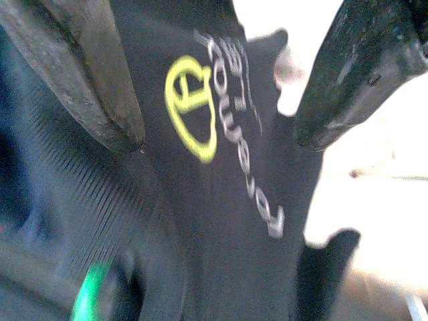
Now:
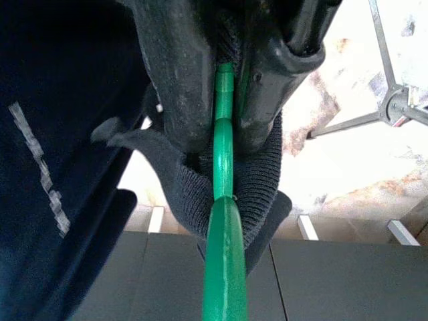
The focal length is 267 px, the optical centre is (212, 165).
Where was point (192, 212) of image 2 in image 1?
moved
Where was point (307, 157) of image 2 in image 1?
[349, 194]
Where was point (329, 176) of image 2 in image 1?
[366, 222]
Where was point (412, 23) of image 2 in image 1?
out of view
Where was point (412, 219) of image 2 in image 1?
out of view
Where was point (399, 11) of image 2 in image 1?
out of view
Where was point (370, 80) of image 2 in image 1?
out of view
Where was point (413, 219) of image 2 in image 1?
out of view
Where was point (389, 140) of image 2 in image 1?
out of view
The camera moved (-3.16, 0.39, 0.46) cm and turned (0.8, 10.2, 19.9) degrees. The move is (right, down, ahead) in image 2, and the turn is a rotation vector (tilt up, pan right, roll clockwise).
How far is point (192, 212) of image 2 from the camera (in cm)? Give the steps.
In image 1: it moved, so can't triangulate
Depth ≈ 8.3 cm
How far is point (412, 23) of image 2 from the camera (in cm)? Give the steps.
In image 1: out of view, so can't triangulate
Depth ≈ 71.6 cm
